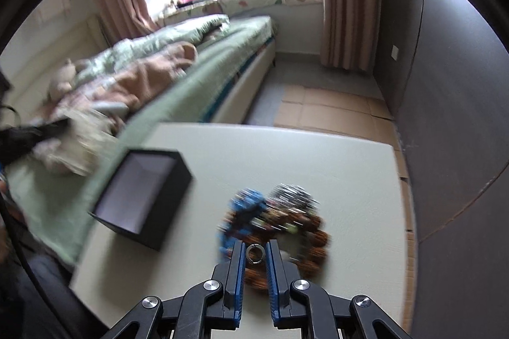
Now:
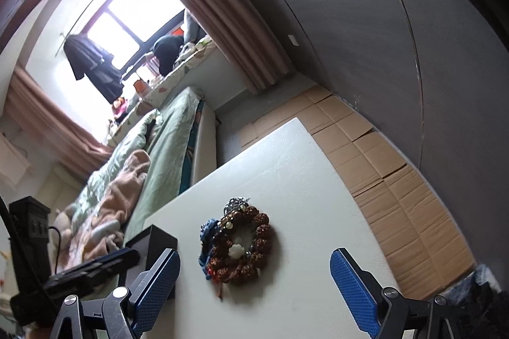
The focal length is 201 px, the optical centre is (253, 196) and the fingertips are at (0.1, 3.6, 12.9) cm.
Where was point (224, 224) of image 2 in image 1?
[278, 217]
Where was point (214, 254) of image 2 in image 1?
[246, 238]
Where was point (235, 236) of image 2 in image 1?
[280, 235]
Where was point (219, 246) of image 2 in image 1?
[258, 234]
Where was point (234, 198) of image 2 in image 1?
[302, 192]
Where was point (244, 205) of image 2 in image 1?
[311, 210]
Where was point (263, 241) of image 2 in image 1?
[313, 266]
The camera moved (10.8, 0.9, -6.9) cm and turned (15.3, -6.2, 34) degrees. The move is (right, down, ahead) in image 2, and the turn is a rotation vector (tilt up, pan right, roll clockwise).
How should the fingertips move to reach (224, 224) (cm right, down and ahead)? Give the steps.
Match in image 1: (278, 217)
Lens distortion: small
Without the rotation = (278, 217) rotated by (-15.3, 6.2, -34) degrees = (326, 246)
Disparity in x = 326 - 224 = 102 px
Pixels from centre = 326 - 253 = 73 px
Depth = (focal length × move right - pixels from centre × move ahead) / disparity = (201 × 10.8 - 73 × (-6.9)) / 102 = (2170.8 - (-503.7)) / 102 = 2674.5 / 102 = 26.2 cm
Right of the camera ≈ -3.8 cm
Down from the camera ≈ 3.8 cm
From the fingertips = (right, down, depth) - fingertips = (-3.8, 3.8, 26.2) - (0.1, 3.6, 12.9) = (-3.9, 0.2, 13.3) cm
Between the fingers? no
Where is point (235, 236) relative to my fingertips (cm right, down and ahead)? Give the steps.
Match in image 1: (280, 235)
Lens distortion: small
Without the rotation = (280, 235) rotated by (-15.3, 6.2, -34) degrees = (340, 262)
Disparity in x = 340 - 235 = 105 px
Pixels from centre = 340 - 253 = 87 px
Depth = (focal length × move right - pixels from centre × move ahead) / disparity = (201 × 10.8 - 87 × (-6.9)) / 105 = (2170.8 - (-600.3)) / 105 = 2771.1 / 105 = 26.4 cm
Right of the camera = (x - centre x) × depth / focal length = (235 - 253) × 26.4 / 201 = -2.4 cm
Down from the camera = (y - centre y) × depth / focal length = (236 - 196) × 26.4 / 201 = 5.3 cm
From the fingertips = (right, down, depth) - fingertips = (-2.4, 5.3, 26.4) - (0.1, 3.6, 12.9) = (-2.5, 1.7, 13.5) cm
Between the fingers? no
